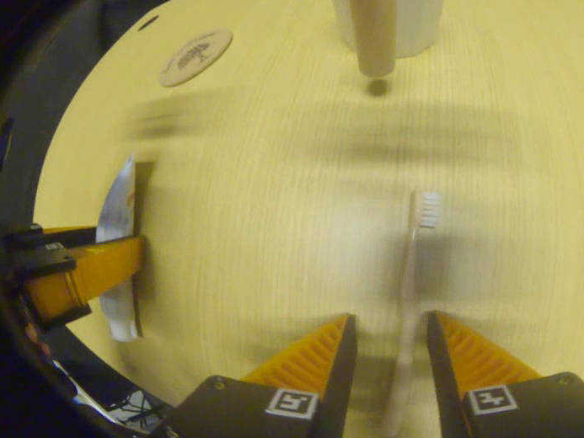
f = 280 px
Between pixel 238,362 and pixel 248,397, the one closer to the camera is pixel 248,397.
Between pixel 334,383 and pixel 211,215, the one closer to the camera is pixel 334,383.
Between pixel 463,344 and pixel 369,237, the one closer to the camera is pixel 463,344.
In this image, the depth of pixel 517,268 is roughly 0.11 metres.
